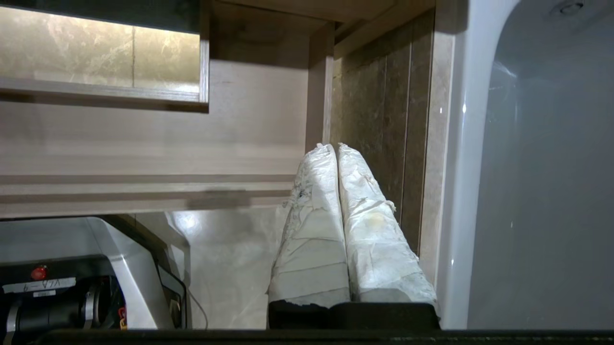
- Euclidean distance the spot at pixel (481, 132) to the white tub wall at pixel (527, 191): 23.9 inches.
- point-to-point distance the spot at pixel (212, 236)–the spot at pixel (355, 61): 27.3 inches.
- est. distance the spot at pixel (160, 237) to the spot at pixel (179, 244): 2.4 inches.
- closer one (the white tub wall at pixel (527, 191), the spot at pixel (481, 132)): The spot at pixel (481, 132).
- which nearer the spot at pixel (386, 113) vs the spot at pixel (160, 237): The spot at pixel (386, 113).
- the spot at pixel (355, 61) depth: 31.5 inches.
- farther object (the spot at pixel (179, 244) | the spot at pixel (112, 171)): The spot at pixel (179, 244).
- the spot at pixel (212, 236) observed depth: 39.9 inches.
